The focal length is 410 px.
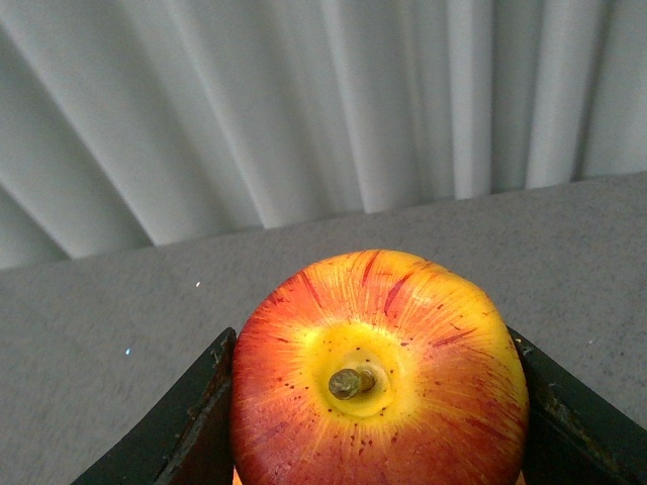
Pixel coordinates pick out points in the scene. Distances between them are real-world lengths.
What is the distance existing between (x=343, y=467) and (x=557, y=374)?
0.045 meters

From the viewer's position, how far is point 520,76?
0.401 metres

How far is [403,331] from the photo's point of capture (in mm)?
79

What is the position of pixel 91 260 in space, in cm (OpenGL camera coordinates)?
(-33.7, -1.7, -58.3)

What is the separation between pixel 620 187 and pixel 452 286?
0.462 metres

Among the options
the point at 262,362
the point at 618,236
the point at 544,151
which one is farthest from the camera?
the point at 544,151

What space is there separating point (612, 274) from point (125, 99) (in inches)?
20.12

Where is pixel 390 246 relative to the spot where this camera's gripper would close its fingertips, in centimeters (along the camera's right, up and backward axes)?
(6.7, 2.4, -35.0)

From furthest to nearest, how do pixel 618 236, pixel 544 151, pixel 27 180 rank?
pixel 27 180 → pixel 544 151 → pixel 618 236

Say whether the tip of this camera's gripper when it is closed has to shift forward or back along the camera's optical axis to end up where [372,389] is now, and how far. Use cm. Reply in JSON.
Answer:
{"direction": "back", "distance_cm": 2.6}

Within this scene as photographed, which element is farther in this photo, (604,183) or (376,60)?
(604,183)

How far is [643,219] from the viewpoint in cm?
39.0

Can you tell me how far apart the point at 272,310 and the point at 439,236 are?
0.383m

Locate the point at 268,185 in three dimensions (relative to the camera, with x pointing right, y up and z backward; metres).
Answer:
(-0.066, 0.076, -0.485)

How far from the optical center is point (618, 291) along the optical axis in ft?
1.112

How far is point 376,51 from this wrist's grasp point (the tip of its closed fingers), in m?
0.352

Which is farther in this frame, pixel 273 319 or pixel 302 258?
pixel 302 258

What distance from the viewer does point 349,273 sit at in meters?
0.088

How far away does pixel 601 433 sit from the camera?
64 mm

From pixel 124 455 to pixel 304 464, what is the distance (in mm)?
29

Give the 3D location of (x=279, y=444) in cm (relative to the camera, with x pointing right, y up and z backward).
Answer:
(-0.8, -3.5, -7.2)

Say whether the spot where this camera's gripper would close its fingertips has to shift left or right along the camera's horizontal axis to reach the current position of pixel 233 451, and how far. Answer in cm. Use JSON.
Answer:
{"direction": "left", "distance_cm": 2.6}

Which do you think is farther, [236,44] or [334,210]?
[334,210]

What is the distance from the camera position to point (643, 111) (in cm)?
40.3

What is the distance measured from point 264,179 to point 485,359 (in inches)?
16.85

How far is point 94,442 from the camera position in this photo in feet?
1.161

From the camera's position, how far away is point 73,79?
40.6 cm
